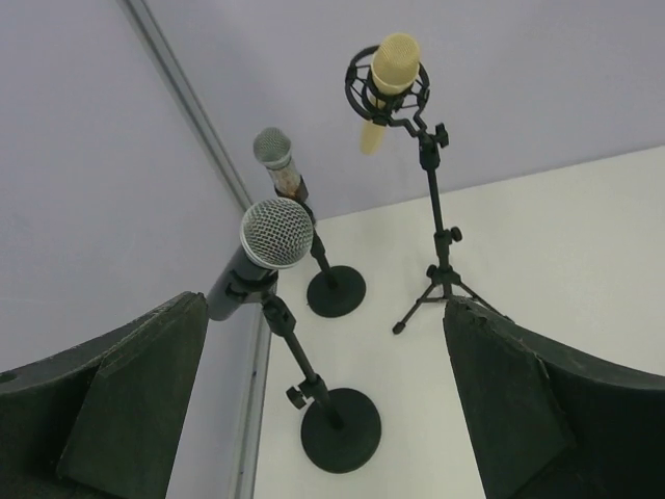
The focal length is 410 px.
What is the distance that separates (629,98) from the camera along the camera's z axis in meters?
0.706

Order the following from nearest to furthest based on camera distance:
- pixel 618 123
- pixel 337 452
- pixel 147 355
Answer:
1. pixel 147 355
2. pixel 337 452
3. pixel 618 123

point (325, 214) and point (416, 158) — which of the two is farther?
point (325, 214)

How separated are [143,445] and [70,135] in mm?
446

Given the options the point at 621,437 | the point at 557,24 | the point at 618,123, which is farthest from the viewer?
the point at 618,123

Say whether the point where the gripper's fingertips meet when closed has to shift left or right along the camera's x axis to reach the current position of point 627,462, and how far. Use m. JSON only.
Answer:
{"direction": "right", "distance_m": 0.048}

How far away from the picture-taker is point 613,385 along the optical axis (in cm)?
6.5

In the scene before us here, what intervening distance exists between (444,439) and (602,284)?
0.337 m

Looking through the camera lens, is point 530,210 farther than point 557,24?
Yes

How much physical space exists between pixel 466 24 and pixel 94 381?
705 mm

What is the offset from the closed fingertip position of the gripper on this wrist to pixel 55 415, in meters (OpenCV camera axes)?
(-0.043, 0.009, -0.082)

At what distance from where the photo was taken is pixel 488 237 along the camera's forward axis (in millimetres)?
733

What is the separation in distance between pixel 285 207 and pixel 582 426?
0.230 metres

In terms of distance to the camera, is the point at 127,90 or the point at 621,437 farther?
the point at 127,90

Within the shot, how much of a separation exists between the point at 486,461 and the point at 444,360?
516mm

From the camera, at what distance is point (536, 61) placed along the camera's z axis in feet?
2.167

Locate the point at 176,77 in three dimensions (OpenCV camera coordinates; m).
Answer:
(-0.255, -0.282, 0.655)

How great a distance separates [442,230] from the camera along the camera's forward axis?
543 mm

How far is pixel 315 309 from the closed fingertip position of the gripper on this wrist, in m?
0.578

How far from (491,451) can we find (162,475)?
3.51 inches

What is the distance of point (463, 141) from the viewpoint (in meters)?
0.767

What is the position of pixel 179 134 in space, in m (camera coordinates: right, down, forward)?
(-0.251, -0.190, 0.661)

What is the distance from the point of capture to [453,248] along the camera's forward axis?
739 millimetres

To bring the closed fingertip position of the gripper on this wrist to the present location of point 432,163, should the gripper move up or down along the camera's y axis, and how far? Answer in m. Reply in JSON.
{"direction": "up", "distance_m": 0.118}

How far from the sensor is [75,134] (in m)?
0.444

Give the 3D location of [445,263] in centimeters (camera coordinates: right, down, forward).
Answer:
(16.0, 1.7, 58.4)

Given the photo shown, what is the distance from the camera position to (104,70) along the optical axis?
1.672 ft
